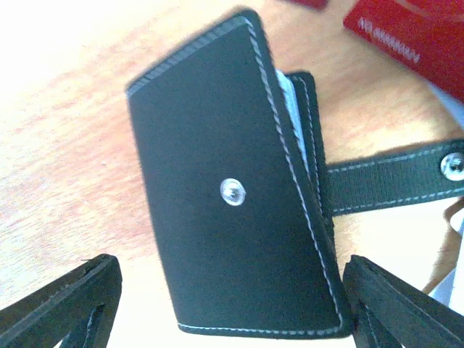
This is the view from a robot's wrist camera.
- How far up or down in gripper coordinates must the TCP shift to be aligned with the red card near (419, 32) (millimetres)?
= up 73
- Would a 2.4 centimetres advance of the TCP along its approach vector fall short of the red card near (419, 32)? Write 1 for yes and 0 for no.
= 1
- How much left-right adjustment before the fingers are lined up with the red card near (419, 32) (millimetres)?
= right 71
